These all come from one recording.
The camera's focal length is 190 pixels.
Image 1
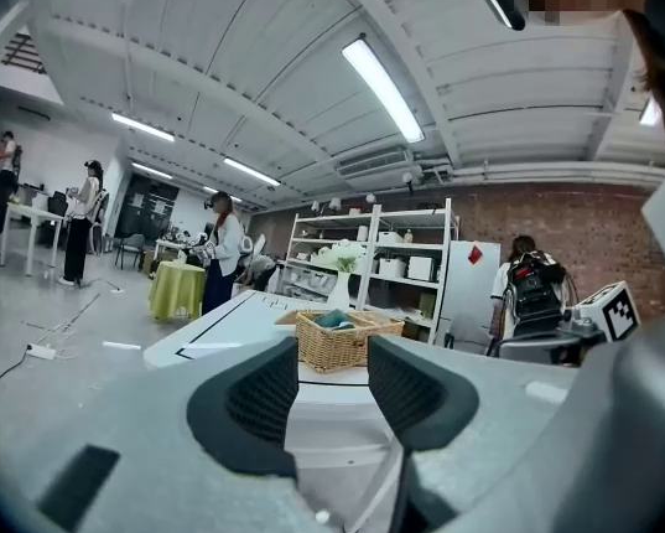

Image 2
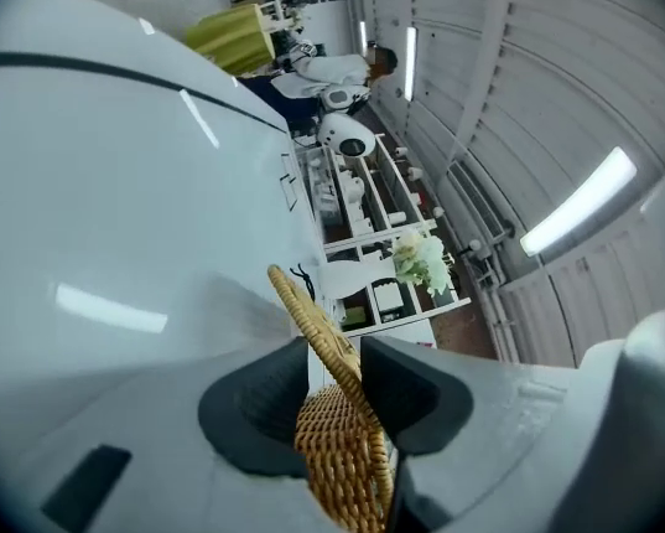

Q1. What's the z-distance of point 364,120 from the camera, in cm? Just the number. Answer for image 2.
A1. 405

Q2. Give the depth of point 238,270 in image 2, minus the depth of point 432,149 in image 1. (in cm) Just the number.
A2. -204

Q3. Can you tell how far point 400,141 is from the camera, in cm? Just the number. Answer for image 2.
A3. 361

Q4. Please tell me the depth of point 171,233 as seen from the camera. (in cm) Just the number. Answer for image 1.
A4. 416

